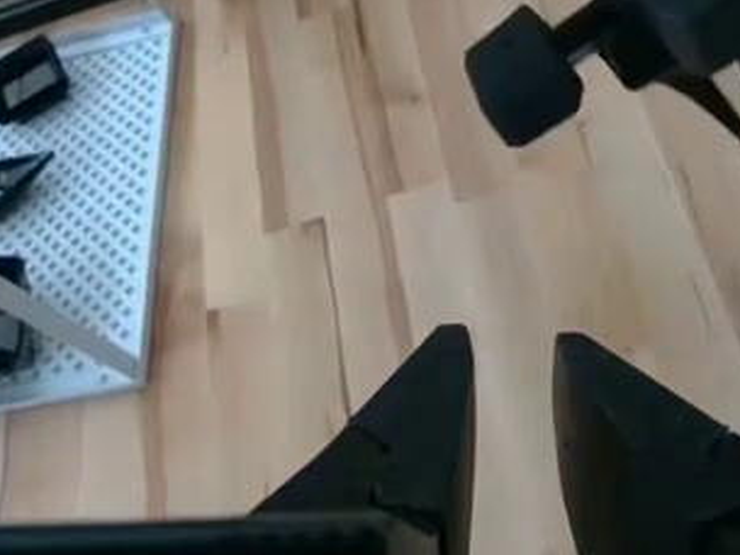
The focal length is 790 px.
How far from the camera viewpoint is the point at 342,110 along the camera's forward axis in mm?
565

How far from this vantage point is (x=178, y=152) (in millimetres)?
595

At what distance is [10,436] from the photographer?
53.5 centimetres

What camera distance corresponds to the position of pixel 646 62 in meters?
0.29

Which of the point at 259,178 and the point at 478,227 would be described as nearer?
the point at 478,227

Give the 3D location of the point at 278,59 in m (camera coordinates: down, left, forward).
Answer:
(-0.167, 0.069, 0.604)

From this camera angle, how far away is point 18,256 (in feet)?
1.96

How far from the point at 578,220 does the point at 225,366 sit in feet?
0.78

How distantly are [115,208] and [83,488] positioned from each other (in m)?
0.20

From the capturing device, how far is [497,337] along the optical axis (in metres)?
0.46

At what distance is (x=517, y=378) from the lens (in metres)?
0.45

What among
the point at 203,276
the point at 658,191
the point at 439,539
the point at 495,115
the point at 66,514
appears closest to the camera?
the point at 439,539

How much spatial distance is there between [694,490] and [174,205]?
1.778 ft

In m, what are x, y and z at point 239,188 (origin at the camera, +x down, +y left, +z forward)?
(-0.063, 0.090, 0.564)

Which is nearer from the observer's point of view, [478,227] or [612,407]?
[612,407]

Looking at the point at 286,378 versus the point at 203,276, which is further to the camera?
the point at 203,276

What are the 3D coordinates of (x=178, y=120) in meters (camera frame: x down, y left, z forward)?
(-0.120, 0.144, 0.609)

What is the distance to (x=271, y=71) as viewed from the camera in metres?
0.60

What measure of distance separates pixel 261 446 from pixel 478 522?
0.14 meters

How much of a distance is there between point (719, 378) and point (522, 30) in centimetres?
22.2

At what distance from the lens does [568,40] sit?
0.30 m

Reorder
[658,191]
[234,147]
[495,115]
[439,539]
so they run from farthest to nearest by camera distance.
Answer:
[234,147]
[658,191]
[495,115]
[439,539]

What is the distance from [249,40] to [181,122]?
86mm
